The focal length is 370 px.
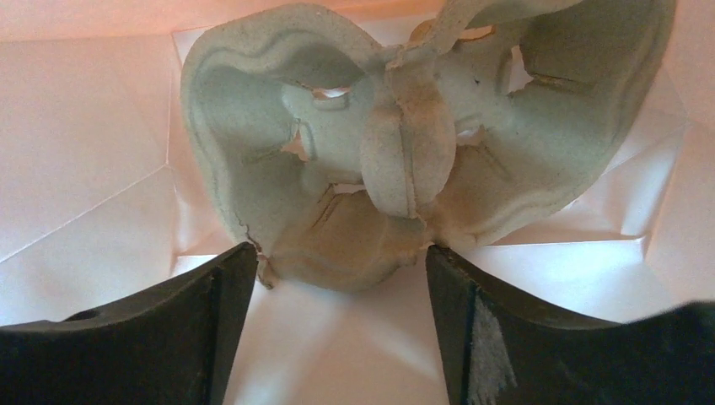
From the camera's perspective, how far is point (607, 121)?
118 millimetres

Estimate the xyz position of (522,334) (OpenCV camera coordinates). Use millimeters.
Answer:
(29, 23, 64)

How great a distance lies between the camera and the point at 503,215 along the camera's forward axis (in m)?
0.136

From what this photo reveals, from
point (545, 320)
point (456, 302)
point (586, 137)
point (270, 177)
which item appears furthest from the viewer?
point (270, 177)

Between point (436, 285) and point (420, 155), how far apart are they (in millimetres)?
48

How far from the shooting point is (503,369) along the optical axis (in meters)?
0.071

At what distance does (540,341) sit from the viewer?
0.189ft

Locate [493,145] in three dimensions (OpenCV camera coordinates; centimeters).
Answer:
(5.2, -2.3, 14.0)

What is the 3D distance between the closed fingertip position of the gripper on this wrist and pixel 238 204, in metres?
0.043

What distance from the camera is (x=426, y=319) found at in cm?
16.5

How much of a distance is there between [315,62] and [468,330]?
0.280 ft

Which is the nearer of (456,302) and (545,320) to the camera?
(545,320)

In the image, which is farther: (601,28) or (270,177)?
(270,177)

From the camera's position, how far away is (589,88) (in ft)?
0.386

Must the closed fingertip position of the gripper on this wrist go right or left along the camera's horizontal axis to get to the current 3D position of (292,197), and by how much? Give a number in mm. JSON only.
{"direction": "left", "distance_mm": 19}

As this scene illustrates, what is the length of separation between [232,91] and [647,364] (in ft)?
0.404

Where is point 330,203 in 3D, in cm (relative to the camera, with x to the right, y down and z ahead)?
(-1.2, -0.1, 15.7)

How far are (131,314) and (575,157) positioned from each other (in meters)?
0.138

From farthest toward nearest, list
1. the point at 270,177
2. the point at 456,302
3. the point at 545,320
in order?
1. the point at 270,177
2. the point at 456,302
3. the point at 545,320

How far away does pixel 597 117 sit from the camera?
119 millimetres

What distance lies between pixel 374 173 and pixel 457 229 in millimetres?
48

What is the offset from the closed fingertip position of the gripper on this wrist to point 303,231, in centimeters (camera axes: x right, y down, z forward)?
(-1.5, -0.7, 0.4)

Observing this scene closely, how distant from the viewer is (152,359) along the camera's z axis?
0.234 feet

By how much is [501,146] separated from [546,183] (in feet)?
0.070

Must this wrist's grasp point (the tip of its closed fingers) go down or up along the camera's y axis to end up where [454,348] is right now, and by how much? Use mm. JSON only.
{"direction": "down", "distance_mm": 23}

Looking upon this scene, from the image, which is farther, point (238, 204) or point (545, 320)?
point (238, 204)

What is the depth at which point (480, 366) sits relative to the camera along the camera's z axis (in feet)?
0.276
